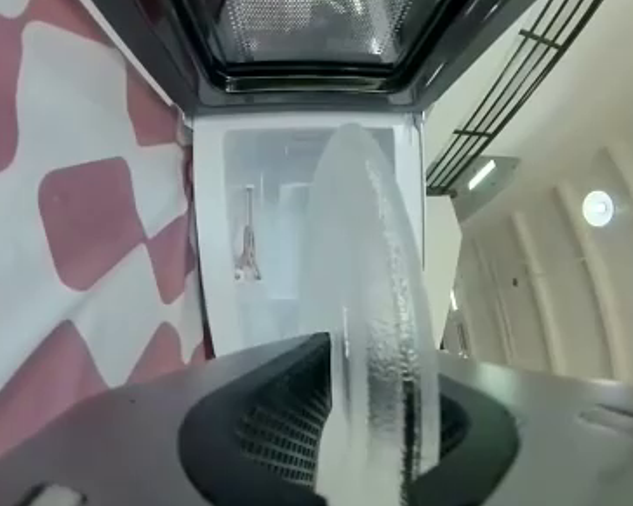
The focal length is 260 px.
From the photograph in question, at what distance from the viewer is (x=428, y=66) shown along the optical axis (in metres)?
0.155

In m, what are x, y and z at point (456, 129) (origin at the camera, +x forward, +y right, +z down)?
(3.012, 1.903, -1.661)

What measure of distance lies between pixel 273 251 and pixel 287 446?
1.459 feet

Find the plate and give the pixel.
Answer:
(366,345)

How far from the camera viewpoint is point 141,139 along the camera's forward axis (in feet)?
0.552

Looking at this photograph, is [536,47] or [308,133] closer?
[308,133]

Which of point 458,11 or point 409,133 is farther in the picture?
point 409,133

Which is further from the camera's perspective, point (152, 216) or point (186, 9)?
point (152, 216)

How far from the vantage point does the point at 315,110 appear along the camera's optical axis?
0.750ft

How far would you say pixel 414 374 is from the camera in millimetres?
77

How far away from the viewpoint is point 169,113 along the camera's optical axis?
20.2 centimetres

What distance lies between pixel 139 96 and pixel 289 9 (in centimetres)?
12.3

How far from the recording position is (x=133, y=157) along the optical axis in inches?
6.32

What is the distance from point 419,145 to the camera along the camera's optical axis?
0.252m

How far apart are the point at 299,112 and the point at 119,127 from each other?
15.9 centimetres

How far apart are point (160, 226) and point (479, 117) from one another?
12.507 ft

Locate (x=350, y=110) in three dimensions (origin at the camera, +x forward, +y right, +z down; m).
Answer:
(0.227, 0.031, -0.137)

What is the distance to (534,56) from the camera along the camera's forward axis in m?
1.761
